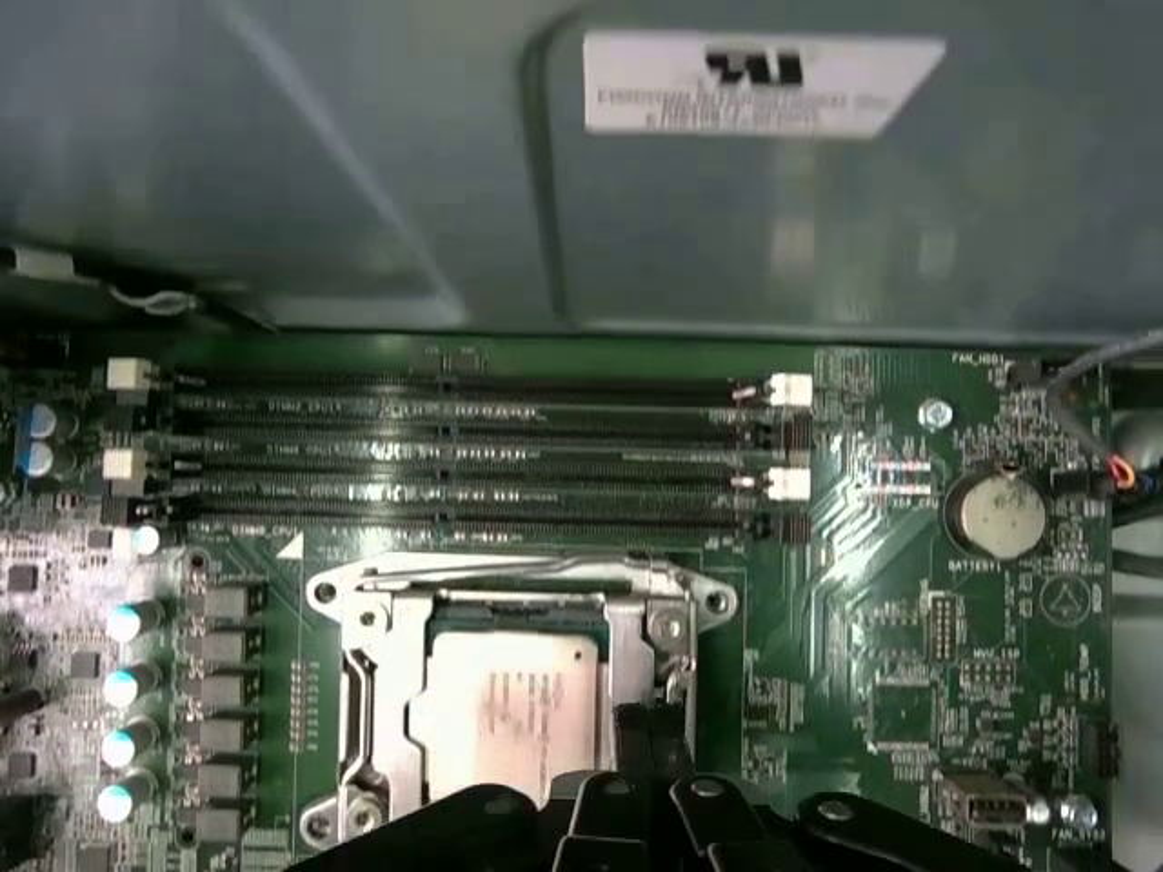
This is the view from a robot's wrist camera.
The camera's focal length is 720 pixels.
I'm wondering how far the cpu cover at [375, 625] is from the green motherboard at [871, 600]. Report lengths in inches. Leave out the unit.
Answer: 4.6
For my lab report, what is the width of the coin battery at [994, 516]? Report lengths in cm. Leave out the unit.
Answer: 2.3
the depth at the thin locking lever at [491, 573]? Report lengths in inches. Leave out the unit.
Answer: 6.7
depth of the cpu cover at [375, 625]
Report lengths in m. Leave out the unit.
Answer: 0.167
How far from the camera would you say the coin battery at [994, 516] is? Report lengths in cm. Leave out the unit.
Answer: 16.7
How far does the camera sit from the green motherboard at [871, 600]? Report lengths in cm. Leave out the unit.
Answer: 17.2
